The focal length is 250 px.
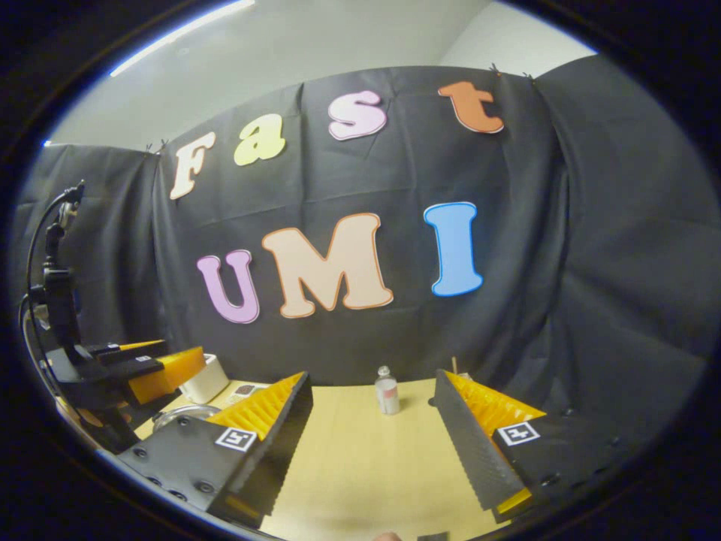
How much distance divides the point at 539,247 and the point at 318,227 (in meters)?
0.722

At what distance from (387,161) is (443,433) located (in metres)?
0.879

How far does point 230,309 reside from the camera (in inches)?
31.74

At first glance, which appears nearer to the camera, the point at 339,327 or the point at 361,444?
the point at 361,444

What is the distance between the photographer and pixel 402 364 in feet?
2.476

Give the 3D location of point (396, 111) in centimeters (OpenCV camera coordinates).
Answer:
(11.0, -58.7, 61.7)

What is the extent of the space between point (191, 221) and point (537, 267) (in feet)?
4.256

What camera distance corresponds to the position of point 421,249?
68.2 centimetres

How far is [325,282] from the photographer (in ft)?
2.382

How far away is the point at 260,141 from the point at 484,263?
0.888 metres

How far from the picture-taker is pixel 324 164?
67.8 centimetres

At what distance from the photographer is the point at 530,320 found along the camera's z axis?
674mm

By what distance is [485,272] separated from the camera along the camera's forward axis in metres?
0.671

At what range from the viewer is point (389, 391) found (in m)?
0.574

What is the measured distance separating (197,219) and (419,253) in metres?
0.841

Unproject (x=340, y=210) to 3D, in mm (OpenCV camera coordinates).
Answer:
(-60, -202, 692)

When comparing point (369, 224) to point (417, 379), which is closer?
point (369, 224)

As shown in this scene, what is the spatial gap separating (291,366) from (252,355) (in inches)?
6.56

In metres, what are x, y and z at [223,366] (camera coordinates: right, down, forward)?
(-0.609, 0.469, 0.859)

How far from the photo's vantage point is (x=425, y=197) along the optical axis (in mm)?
655

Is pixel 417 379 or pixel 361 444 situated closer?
pixel 361 444
